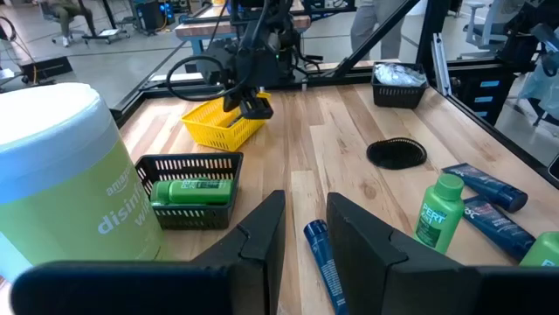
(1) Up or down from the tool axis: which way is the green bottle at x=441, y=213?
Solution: Down.
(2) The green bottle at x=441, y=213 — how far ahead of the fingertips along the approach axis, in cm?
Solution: 14.1 centimeters.
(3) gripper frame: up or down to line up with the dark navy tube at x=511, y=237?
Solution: Down.
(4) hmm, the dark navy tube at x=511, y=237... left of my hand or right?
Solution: Right.
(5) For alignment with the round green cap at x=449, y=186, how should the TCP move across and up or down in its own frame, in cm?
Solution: Right by 14.4 centimeters, then down by 5.7 centimeters.
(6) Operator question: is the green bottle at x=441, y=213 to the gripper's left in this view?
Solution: No.
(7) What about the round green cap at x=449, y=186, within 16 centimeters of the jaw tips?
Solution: No.
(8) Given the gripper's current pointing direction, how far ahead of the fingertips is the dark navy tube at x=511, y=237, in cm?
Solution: 15.4 centimeters.
